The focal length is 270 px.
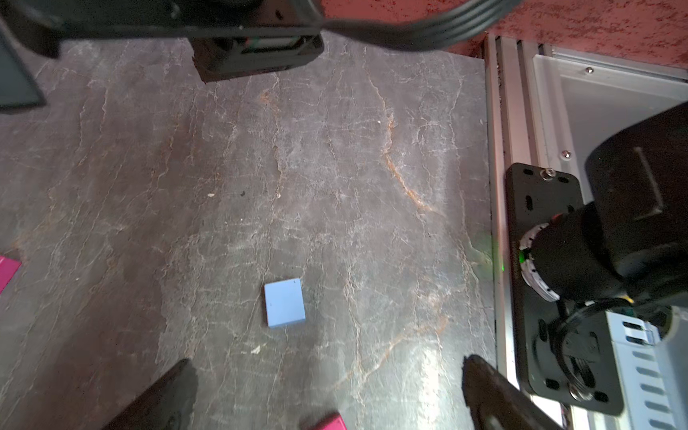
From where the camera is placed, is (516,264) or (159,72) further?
(159,72)

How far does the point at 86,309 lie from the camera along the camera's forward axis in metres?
0.20

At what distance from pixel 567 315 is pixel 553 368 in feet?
0.13

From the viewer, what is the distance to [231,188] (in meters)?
0.26

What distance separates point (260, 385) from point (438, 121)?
0.30 m

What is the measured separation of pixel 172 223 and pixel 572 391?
0.34 meters

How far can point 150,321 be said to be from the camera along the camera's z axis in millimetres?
202

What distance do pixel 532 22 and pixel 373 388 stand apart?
464 millimetres

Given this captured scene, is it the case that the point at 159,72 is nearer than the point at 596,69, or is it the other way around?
the point at 159,72

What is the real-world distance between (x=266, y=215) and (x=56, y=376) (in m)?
0.18

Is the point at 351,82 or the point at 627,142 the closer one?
the point at 627,142

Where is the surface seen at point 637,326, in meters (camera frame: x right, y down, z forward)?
(0.250, 0.089, 0.243)

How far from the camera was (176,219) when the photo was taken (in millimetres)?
238

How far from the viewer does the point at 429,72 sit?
0.35m

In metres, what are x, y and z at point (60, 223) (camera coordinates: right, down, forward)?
(-0.253, 0.008, 0.226)

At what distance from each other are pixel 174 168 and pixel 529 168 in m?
0.36

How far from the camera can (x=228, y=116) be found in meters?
0.29

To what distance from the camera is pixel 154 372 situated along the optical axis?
18.9 cm

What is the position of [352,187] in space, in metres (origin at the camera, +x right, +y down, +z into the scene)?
(0.007, -0.026, 0.271)

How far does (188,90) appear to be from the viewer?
303 mm

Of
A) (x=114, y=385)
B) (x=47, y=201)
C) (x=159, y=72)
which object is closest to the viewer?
(x=114, y=385)

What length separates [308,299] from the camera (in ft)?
0.73

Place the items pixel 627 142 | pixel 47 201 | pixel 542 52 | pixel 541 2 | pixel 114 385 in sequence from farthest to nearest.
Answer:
pixel 542 52 > pixel 541 2 > pixel 47 201 > pixel 114 385 > pixel 627 142
